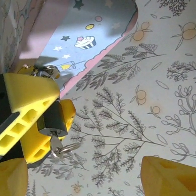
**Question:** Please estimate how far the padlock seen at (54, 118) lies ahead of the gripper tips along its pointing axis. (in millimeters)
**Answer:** Approx. 60 mm.

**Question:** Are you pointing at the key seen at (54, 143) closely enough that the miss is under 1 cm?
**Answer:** No.

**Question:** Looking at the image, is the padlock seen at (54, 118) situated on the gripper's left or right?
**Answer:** Left.

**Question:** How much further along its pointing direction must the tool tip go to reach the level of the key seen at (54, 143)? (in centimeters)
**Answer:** Approx. 4.8 cm.

